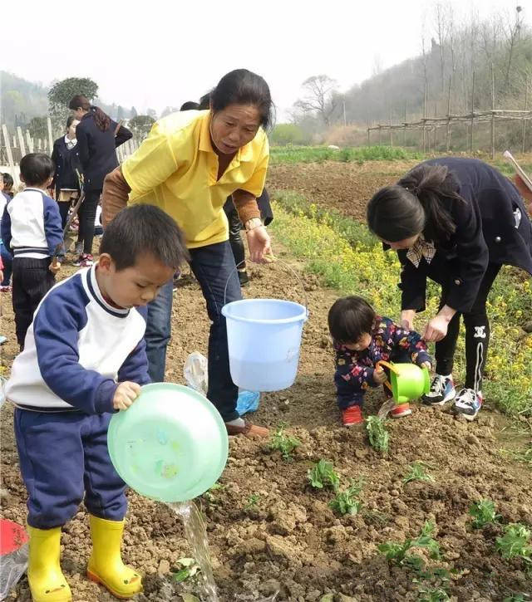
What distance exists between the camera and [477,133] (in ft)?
118

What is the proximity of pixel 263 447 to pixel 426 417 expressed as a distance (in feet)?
3.05

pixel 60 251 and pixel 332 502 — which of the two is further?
pixel 60 251

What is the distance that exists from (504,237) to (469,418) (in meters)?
0.95

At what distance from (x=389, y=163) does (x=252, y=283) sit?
19497 millimetres

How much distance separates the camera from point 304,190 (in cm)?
1530

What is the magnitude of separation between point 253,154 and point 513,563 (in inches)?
72.8

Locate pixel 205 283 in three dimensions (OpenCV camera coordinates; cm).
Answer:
(-28, -8, 301)

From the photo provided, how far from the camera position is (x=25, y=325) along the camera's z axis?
4383mm

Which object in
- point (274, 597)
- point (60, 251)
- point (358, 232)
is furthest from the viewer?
point (358, 232)

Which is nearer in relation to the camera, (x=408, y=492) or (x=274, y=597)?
(x=274, y=597)

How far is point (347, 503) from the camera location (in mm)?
2561

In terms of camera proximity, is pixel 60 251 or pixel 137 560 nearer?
pixel 137 560

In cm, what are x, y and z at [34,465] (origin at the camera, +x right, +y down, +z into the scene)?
(-67, 47, 188)

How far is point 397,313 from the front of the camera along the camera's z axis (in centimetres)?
485

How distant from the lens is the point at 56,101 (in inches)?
1315

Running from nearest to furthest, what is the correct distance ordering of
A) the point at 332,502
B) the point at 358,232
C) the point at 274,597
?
the point at 274,597 < the point at 332,502 < the point at 358,232

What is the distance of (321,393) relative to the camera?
3.78m

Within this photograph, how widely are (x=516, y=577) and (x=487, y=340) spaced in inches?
56.5

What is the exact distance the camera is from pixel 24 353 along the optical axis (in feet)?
6.22

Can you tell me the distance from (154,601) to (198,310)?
3.32 m

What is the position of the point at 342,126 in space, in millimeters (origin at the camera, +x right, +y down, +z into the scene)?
(7128, -16360, 61000)

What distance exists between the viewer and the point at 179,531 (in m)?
2.46
